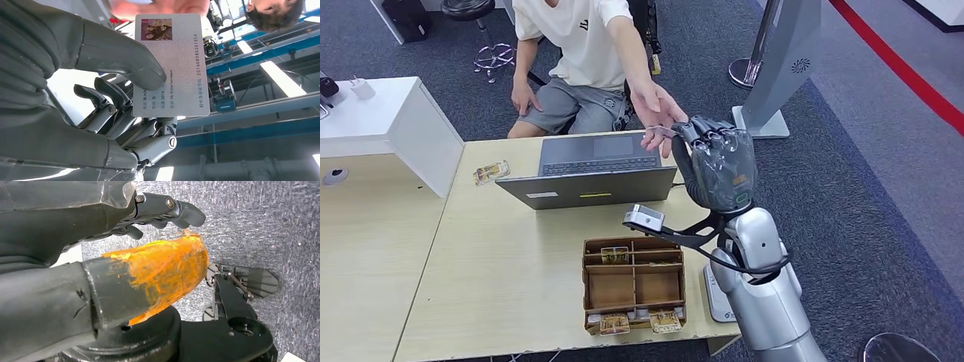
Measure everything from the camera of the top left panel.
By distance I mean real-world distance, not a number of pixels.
Q: distance between the spot at (208, 46) and the spot at (212, 39)? Tell me briefly.
A: 0.09 m or so.
Q: What depth would a depth sensor at the camera report for the spot at (208, 46)? Answer in a sentence.
A: It's 2.10 m away.
Q: In this picture, how far from the camera is the spot at (212, 39)? Tell me briefly.
A: Somewhere near 2.05 m.
